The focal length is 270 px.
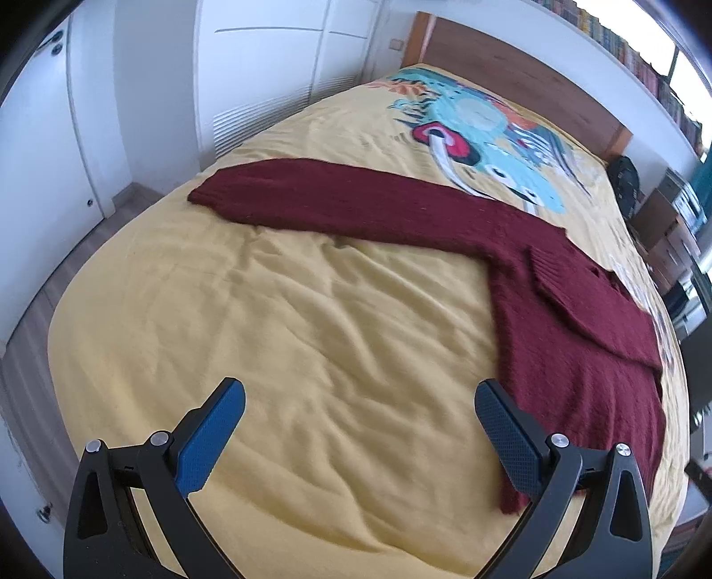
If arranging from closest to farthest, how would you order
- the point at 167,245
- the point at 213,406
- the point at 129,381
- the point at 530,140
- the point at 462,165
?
the point at 213,406 → the point at 129,381 → the point at 167,245 → the point at 462,165 → the point at 530,140

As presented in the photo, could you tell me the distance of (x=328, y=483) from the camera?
165 millimetres

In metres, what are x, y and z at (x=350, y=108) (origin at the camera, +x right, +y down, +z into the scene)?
(-0.017, -0.461, 0.551)

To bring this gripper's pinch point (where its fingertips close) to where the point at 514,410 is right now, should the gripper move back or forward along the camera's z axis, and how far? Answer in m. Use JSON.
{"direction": "back", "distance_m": 0.053}

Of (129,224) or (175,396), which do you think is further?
(129,224)

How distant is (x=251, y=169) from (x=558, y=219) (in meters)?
0.59

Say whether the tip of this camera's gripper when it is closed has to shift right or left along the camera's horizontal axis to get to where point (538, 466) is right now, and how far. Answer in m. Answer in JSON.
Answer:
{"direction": "right", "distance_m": 0.052}

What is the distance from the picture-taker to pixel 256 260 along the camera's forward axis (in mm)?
261

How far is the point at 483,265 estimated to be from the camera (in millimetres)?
302

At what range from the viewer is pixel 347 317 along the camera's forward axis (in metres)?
0.24

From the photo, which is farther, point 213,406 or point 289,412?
point 289,412

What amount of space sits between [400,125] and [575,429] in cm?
64.4

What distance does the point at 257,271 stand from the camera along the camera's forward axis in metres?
0.25

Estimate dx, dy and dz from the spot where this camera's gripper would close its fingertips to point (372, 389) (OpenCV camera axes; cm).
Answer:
(1.3, 3.8, 8.1)

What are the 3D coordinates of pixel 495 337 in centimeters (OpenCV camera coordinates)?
(13.8, 3.8, 24.9)

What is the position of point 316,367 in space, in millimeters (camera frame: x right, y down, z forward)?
(-33, 55, 215)

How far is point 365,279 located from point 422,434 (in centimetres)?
15.2

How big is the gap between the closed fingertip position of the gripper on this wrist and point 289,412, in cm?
9.3

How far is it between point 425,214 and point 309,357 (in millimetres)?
221

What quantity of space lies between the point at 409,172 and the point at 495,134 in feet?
2.07

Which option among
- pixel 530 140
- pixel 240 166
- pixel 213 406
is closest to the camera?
pixel 213 406

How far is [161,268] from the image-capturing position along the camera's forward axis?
0.24 m

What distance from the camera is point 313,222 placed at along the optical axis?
290 millimetres

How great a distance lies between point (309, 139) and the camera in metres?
0.41

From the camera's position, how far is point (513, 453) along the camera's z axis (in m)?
0.07

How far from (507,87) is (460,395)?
1755 millimetres

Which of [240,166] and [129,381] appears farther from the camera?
[240,166]
